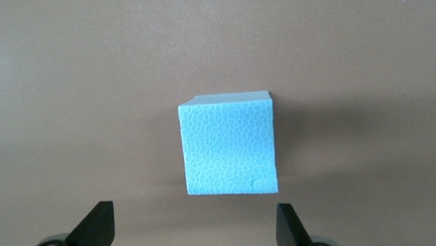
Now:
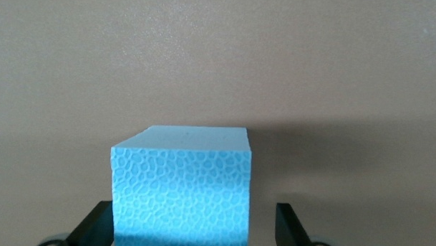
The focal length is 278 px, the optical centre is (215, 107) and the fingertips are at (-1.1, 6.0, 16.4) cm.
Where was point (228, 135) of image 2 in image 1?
[256, 95]
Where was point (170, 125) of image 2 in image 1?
[211, 94]
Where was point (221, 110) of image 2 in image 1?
[248, 78]
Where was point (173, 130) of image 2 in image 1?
[215, 96]
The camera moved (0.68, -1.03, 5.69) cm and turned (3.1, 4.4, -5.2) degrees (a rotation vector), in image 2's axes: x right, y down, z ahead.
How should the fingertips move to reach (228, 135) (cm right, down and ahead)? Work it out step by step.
Match in image 1: (256, 95)
Lens distortion: small
With the camera's turn undone = (256, 95) rotated by (-3.1, -4.4, 5.2) degrees = (235, 113)
Shift in y = 113 - 135 = -22 px
Pixels from centre = 113 - 107 = 6 px
Depth = (focal length · move down - pixels from centre · move ahead) / shift = (278 · (-1.03) - 6 · 5.69) / (-22) = (-286.34 - 34.14) / (-22) = -320.48 / (-22) = 14.6 cm
Right of the camera = (x - centre x) · depth / focal length = (228 - 215) · 14.6 / 278 = 0.7 cm
Down from the camera = (y - centre y) · depth / focal length = (135 - 107) · 14.6 / 278 = 1.5 cm
From the fingertips = (right, down, depth) - fingertips = (0.7, 1.5, 14.6) - (-1.1, 6.0, 16.4) = (1.8, -4.5, -1.8) cm
Would the fingertips close on that exact spot? no
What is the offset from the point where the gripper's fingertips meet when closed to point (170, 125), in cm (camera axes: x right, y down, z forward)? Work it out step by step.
Match in image 1: (211, 94)
Lens distortion: small
With the camera's turn undone = (211, 94) rotated by (-3.1, -4.4, 5.2) degrees = (190, 108)
Shift in x = 190 - 170 = 20 px
Pixels from centre = 190 - 215 = -25 px
Depth = (focal length · move right - pixels from centre · move ahead) / shift = (278 · 0.68 - (-25) · 5.69) / 20 = (189.04 - (-142.25)) / 20 = 331.29 / 20 = 16.6 cm
Right of the camera = (x - centre x) · depth / focal length = (170 - 215) · 16.6 / 278 = -2.7 cm
Down from the camera = (y - centre y) · depth / focal length = (125 - 107) · 16.6 / 278 = 1.1 cm
From the fingertips = (right, down, depth) - fingertips = (-2.7, 1.1, 16.6) - (-1.1, 6.0, 16.4) = (-1.6, -4.9, 0.2) cm
Would the fingertips close on that exact spot? no
